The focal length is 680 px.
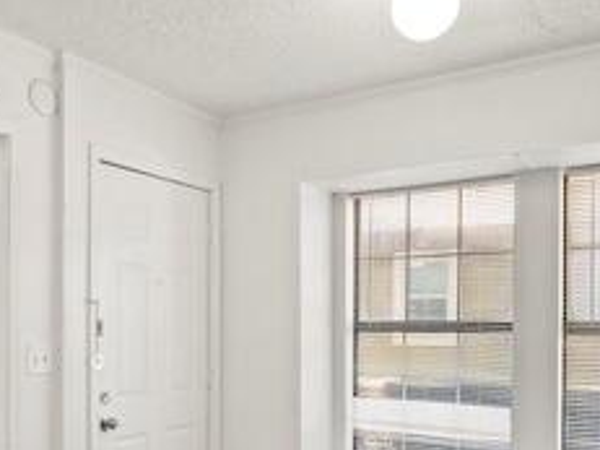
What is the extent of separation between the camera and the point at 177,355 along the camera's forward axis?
11.5ft

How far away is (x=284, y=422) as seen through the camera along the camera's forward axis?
3.48 meters

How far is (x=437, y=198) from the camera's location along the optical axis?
3.59 meters

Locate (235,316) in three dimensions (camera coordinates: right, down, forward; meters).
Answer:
(-0.36, 0.52, 3.71)

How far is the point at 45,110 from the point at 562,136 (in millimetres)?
2164

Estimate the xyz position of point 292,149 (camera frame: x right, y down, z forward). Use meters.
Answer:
(-0.05, -0.36, 3.67)

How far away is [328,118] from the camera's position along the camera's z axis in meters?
3.58

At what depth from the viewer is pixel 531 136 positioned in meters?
3.07

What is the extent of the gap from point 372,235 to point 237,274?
0.77 meters

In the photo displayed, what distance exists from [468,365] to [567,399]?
1.56 ft

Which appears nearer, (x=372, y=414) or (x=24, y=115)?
(x=24, y=115)

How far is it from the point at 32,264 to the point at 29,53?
2.84ft

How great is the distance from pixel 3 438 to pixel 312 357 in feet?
5.18

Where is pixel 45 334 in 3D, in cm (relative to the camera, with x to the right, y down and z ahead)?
(-109, 48, 284)

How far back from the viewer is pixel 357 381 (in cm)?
373

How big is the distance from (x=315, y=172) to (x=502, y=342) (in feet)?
4.10

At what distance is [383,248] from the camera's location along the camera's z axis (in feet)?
12.3

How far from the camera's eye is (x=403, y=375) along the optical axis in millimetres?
3588

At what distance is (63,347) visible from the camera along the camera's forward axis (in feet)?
9.30

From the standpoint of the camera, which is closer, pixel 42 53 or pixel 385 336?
pixel 42 53

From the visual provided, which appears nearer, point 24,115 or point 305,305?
point 24,115
